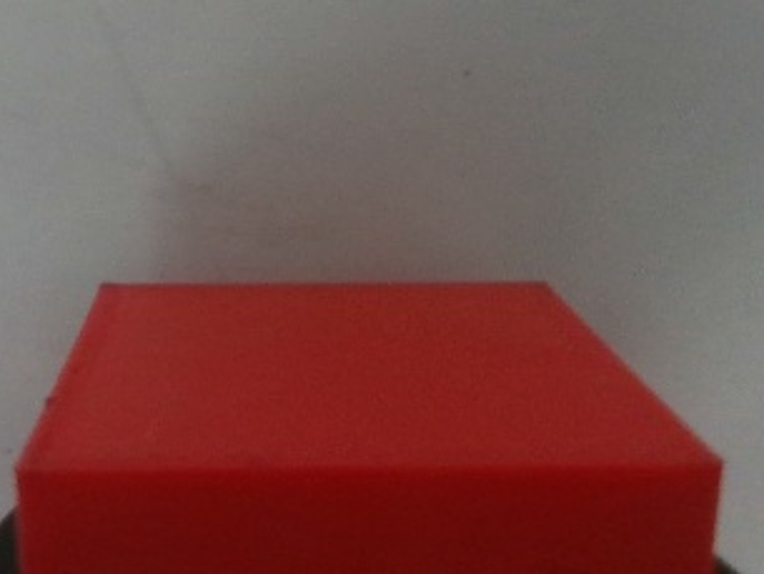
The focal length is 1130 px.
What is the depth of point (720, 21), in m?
0.128
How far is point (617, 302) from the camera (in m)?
0.134
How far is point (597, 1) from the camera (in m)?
0.127
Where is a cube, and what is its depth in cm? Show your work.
Position in the image: (361, 505)
Endpoints: (16, 512), (715, 512)
Apparent span = 715 - 16 = 699 px
Real span ≈ 5.1 cm
Distance = focal length * real span / apparent span = 1130 * 5.1 / 699 = 8.2 cm
